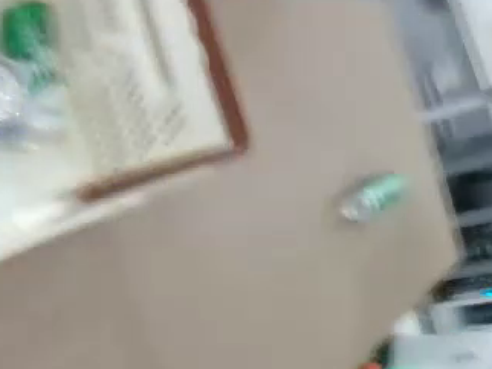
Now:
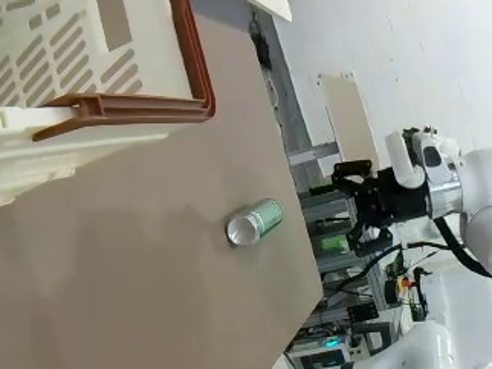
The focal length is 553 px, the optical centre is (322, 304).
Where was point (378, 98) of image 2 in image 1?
out of view
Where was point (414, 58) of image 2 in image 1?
out of view
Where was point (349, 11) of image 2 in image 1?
out of view
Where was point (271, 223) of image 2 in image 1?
[386, 199]
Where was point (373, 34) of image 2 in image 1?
out of view
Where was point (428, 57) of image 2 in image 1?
out of view
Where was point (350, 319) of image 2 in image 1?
out of view
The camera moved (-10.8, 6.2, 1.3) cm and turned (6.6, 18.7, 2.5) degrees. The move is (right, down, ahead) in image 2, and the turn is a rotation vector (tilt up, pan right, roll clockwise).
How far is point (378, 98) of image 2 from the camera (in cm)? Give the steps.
Match in image 1: out of view, so can't triangulate
Estimated depth ~ 442.1 cm
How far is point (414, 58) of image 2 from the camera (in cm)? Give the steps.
Match in image 1: out of view, so can't triangulate
Estimated depth ~ 419.3 cm
